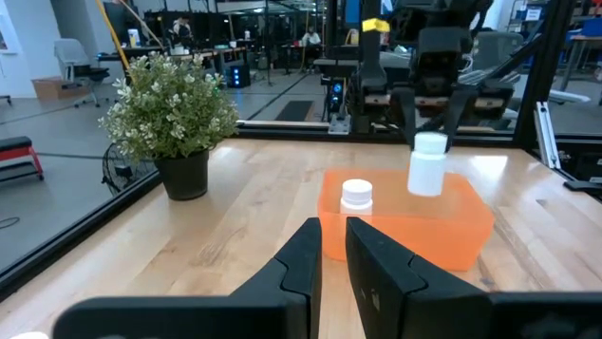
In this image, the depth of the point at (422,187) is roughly 1.2 ft.
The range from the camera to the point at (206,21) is 12.7 ft.
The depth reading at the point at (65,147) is 9.3 ft.
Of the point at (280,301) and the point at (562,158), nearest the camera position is the point at (280,301).
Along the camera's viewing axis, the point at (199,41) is 12.8 ft out.
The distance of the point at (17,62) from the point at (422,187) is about 18.0 ft.
